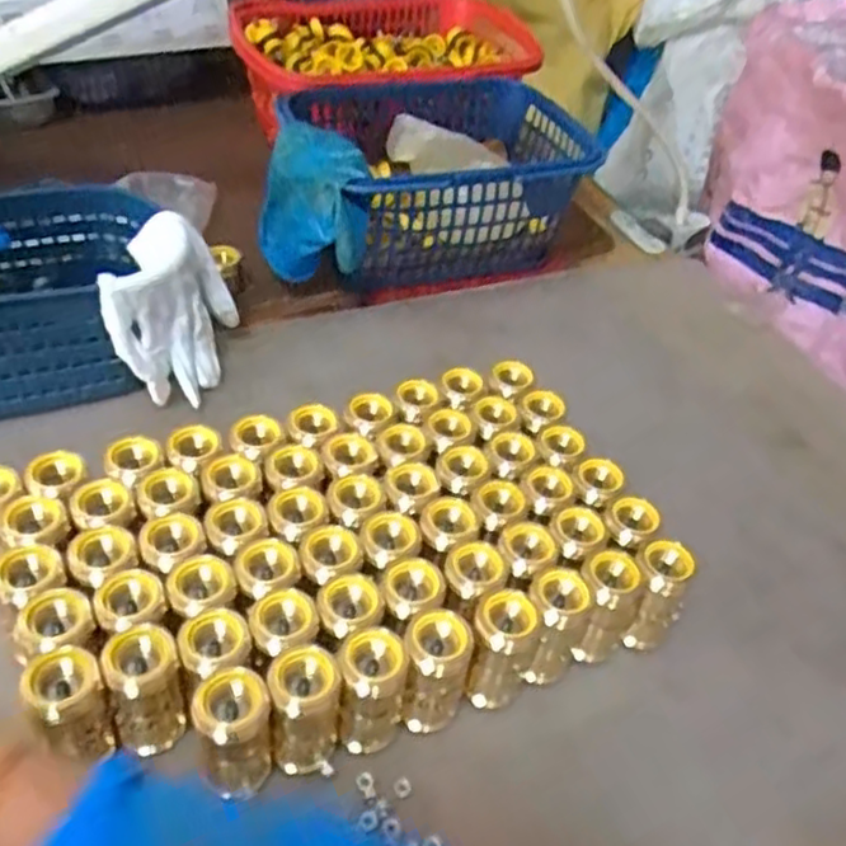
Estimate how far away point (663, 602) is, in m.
0.44
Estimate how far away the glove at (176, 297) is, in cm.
56.8
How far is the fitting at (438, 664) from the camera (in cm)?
40.6
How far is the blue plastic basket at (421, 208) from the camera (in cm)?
73.2
